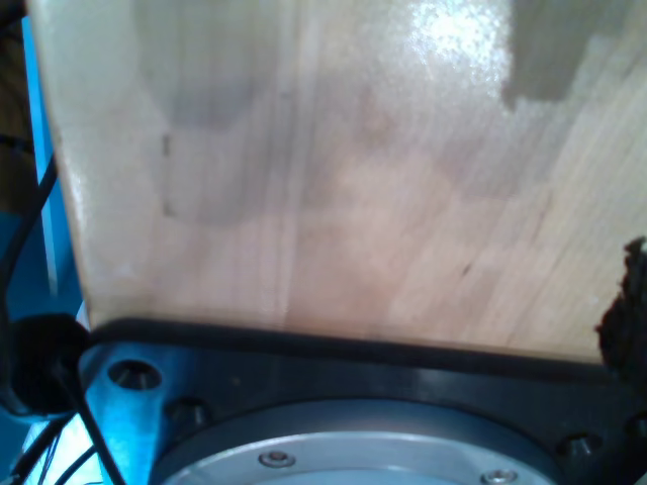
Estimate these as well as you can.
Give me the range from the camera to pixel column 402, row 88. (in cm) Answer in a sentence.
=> Measured from the camera, pixel column 402, row 88 is 9.9cm away.
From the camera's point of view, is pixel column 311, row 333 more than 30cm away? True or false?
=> False.
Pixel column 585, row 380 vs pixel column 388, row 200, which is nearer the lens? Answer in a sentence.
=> Of pixel column 585, row 380 and pixel column 388, row 200, the camera is closer to pixel column 388, row 200.
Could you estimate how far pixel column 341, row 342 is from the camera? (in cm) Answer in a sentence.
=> The distance from the camera to pixel column 341, row 342 is 14.2cm.
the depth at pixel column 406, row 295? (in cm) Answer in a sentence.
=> Pixel column 406, row 295 has a depth from the camera of 13.2cm.
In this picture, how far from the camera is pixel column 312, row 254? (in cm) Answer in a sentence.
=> The camera sees pixel column 312, row 254 at a depth of 12.4cm.
